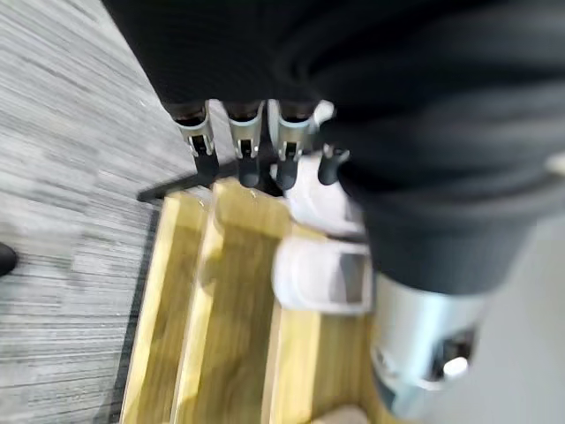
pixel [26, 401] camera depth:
49 centimeters.
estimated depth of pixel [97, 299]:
58 centimeters.
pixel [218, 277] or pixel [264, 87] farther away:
Pixel [218, 277].
